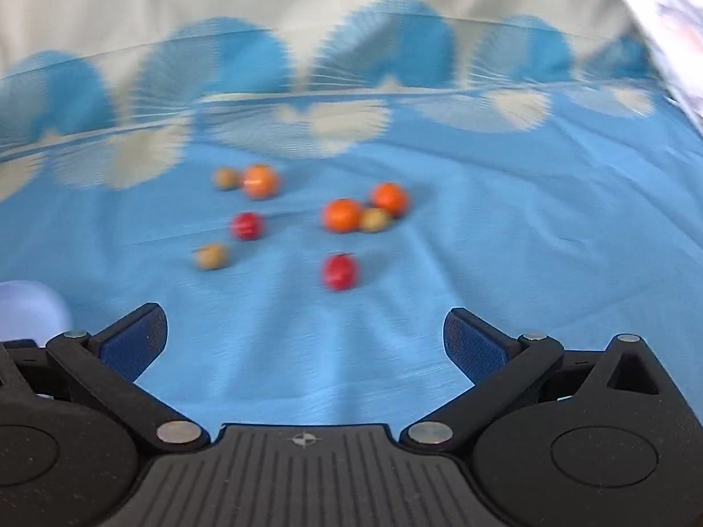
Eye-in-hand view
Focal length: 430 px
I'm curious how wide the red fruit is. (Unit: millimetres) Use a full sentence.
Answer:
The real-world width of the red fruit is close to 32 millimeters.
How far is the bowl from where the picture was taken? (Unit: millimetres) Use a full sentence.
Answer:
From the look of it, the bowl is 345 millimeters from the camera.
